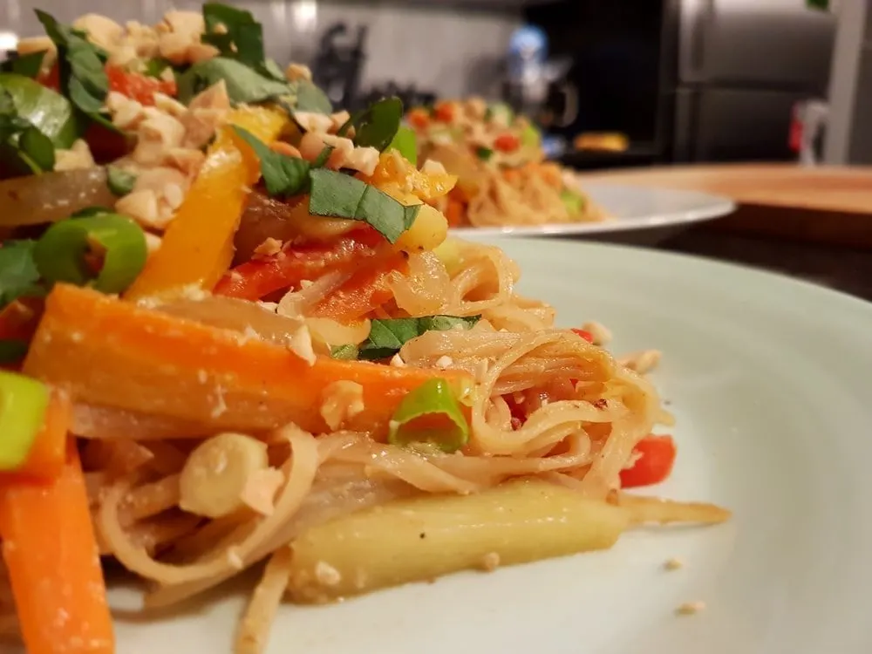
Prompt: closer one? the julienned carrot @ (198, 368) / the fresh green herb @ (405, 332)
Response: Should be the julienned carrot.

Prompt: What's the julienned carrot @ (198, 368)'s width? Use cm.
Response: Looks like 1cm.

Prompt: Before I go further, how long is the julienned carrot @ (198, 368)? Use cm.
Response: 5cm.

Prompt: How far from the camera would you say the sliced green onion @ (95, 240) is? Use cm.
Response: The sliced green onion @ (95, 240) sits about 16cm away.

